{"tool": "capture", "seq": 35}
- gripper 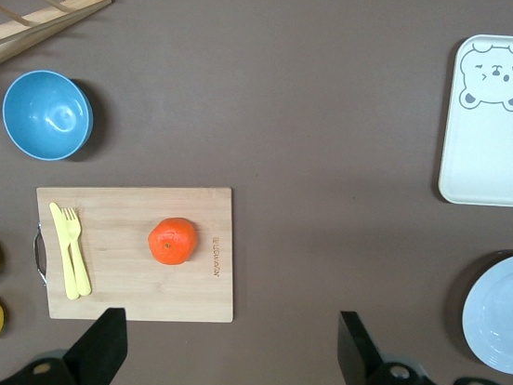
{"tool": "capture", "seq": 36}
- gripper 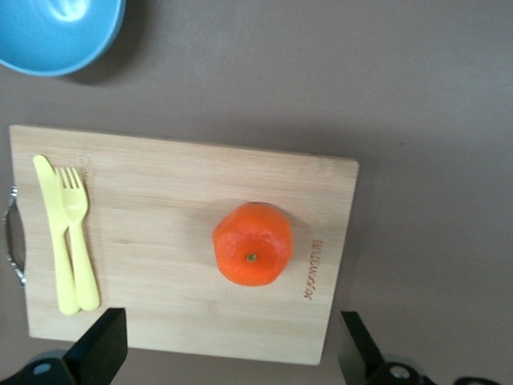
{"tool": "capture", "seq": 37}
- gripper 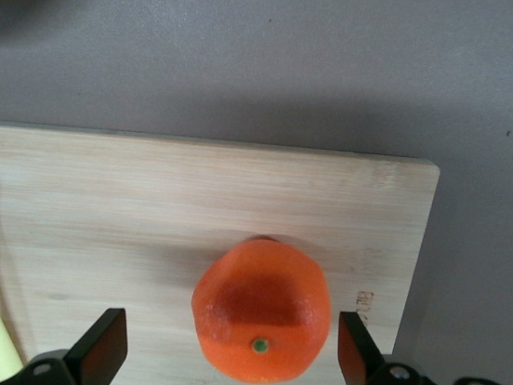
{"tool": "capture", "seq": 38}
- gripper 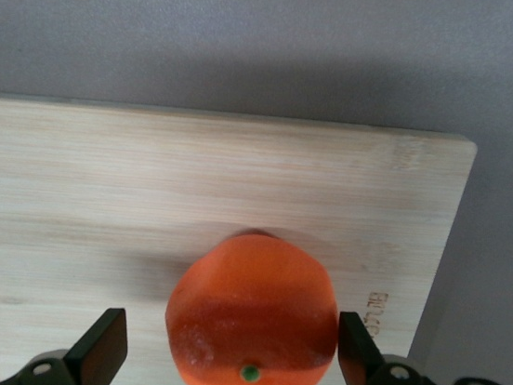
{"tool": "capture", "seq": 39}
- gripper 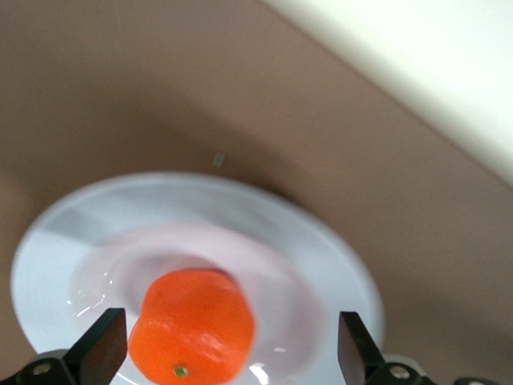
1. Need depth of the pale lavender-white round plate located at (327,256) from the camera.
7.8 inches
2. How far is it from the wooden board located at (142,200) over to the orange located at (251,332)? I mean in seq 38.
3.2 inches
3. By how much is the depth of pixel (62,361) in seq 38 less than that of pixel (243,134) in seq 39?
2.9 inches
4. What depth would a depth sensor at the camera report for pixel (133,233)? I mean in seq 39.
8.1 inches
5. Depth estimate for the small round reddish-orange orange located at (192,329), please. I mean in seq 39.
7.5 inches
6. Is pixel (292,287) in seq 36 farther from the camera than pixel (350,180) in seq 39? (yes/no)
yes
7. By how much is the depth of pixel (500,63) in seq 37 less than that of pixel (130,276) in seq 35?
16.8 inches
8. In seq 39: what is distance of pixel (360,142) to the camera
7.2 inches
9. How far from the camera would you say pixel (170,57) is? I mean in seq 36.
12.9 inches
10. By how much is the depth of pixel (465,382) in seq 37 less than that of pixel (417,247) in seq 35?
20.4 inches
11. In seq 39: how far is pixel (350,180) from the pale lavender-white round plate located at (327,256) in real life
1.7 inches
